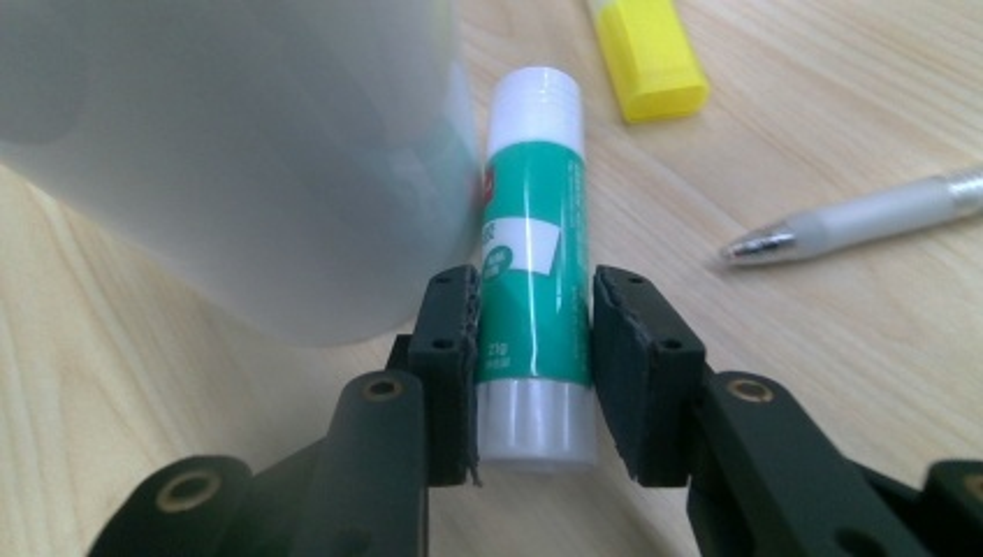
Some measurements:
**If pixels are streamed from the bottom row upward, does the white cap located at (x=536, y=114) arrive after the green glue stick located at (x=536, y=435)?**
Yes

**Assuming they are the same real size, which would fill less of this camera's frame, the green glue stick located at (x=536, y=435) or the yellow highlighter located at (x=652, y=63)?**
The yellow highlighter

**If the yellow highlighter located at (x=652, y=63) and the green glue stick located at (x=536, y=435) were towed in a line straight toward the camera, would the yellow highlighter located at (x=652, y=63) be in front?**
No

